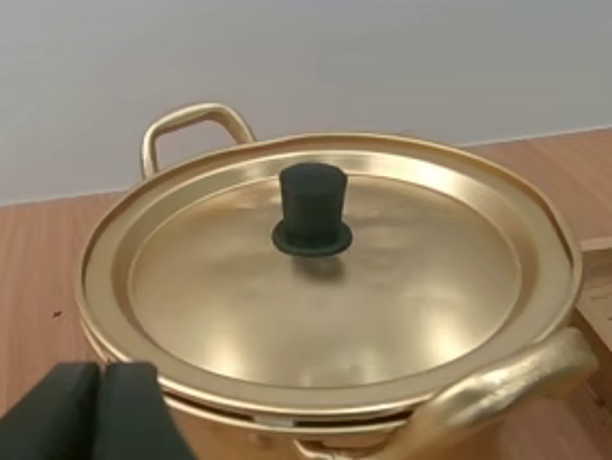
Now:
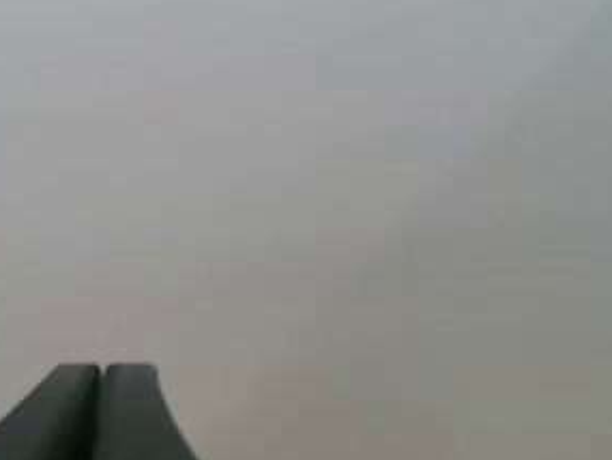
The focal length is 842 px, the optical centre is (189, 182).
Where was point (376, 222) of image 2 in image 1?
out of view
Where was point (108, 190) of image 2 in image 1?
out of view
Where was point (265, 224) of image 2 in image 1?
out of view
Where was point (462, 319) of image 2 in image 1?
out of view
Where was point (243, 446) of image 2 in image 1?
out of view
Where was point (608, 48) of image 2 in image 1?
out of view
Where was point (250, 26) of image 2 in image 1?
out of view
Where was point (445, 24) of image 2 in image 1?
out of view
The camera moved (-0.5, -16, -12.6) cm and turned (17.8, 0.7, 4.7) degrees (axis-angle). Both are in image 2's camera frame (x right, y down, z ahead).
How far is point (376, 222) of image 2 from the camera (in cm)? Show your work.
Match in image 1: out of view, so can't triangulate
Depth ≈ 57.2 cm
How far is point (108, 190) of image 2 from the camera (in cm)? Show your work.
Match in image 1: out of view, so can't triangulate
Depth ≈ 54.6 cm
